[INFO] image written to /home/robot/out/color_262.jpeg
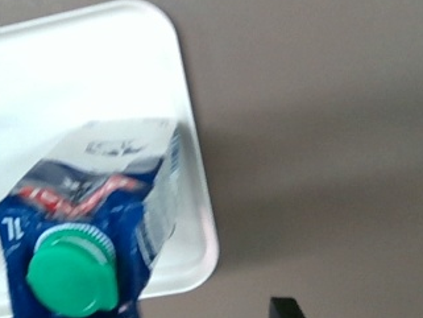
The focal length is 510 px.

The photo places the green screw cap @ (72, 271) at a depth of 19.2 centimetres.
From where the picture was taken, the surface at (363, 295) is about 40.7 centimetres away.
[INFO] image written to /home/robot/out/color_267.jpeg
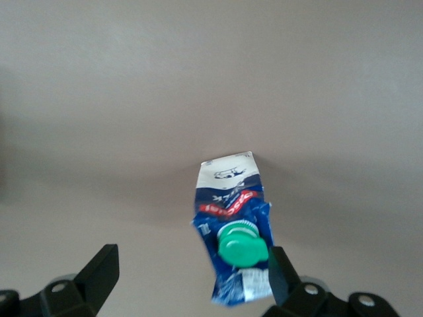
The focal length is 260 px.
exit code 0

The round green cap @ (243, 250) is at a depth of 18.2 centimetres.
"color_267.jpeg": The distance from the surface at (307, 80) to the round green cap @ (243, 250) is 25.3 centimetres.
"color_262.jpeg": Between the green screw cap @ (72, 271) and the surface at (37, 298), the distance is 2.2 centimetres.
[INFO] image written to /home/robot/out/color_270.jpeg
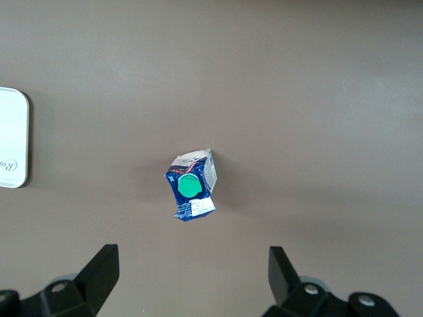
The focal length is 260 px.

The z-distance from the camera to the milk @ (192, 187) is 36.3 centimetres.
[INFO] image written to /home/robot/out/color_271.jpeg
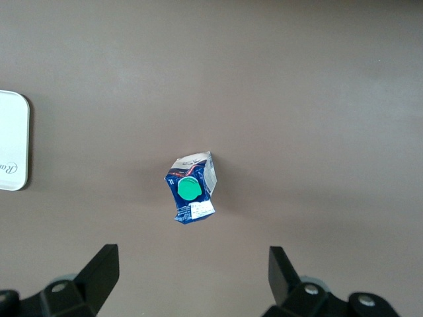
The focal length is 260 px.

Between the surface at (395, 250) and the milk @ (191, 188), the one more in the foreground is the milk @ (191, 188).
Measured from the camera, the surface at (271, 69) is 52.4 centimetres away.
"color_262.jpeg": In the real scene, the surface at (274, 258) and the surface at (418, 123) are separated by 14.3 centimetres, point to point.
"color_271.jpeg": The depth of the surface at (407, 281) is 57.8 centimetres.
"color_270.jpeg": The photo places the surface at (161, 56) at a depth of 52.7 centimetres.
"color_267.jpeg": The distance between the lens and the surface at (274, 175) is 37.1 centimetres.
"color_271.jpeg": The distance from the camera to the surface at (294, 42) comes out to 51.5 centimetres.
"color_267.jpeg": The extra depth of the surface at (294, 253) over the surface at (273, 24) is 7.0 centimetres.
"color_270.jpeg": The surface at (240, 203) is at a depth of 56.8 centimetres.
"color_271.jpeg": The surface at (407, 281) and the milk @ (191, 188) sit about 57.1 centimetres from each other.
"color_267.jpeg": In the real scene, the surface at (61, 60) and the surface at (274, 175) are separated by 34.4 centimetres, point to point.
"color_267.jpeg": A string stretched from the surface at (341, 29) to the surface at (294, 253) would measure 32.3 centimetres.
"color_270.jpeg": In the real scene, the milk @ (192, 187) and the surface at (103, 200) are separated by 31.3 centimetres, point to point.
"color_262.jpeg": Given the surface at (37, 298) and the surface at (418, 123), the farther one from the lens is the surface at (418, 123).
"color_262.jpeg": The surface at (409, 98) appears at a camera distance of 37.3 centimetres.
